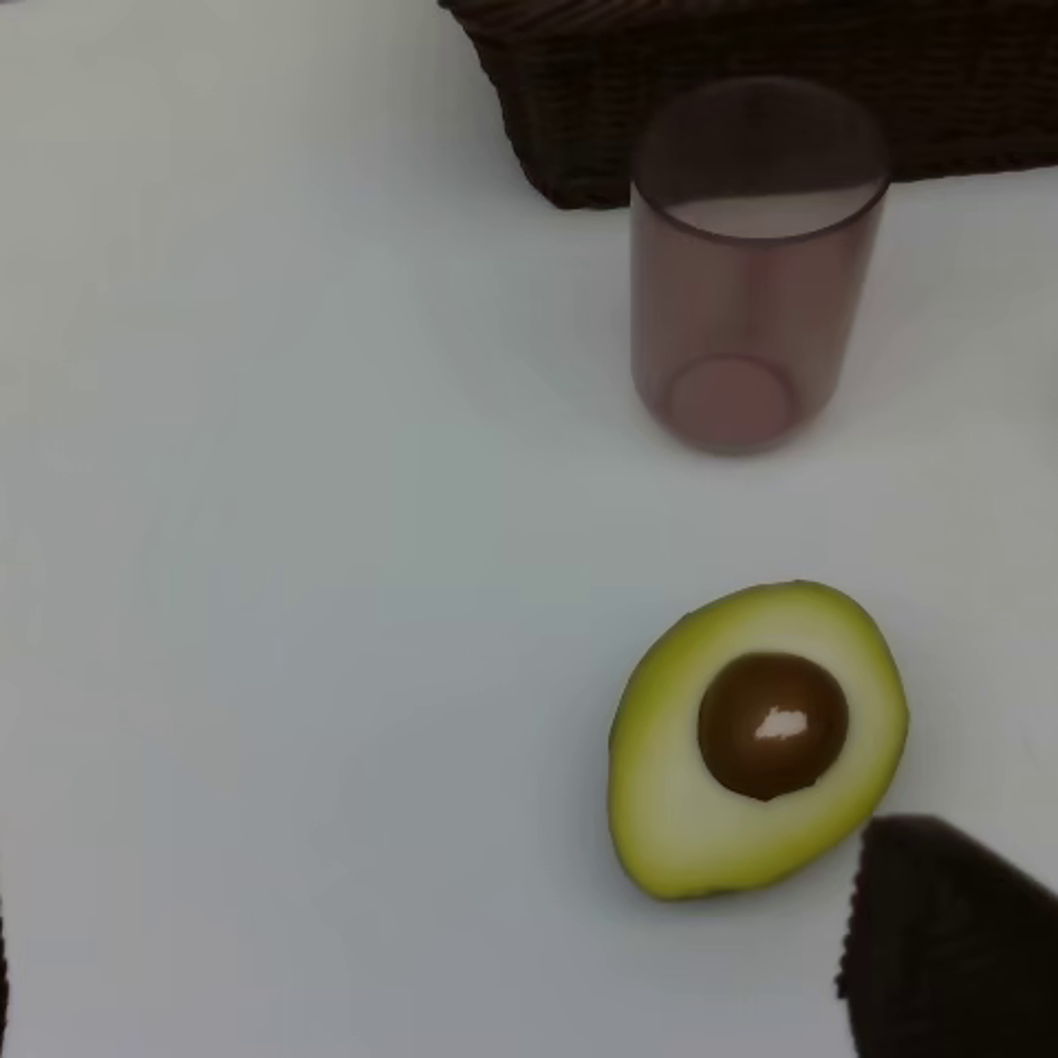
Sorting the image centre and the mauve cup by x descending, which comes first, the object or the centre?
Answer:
the object
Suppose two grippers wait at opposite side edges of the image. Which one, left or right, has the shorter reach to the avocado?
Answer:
right
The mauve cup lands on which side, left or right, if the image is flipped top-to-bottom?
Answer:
right
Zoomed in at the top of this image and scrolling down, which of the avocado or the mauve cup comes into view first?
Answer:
the mauve cup
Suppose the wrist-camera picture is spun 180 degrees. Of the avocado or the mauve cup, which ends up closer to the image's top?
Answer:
the avocado
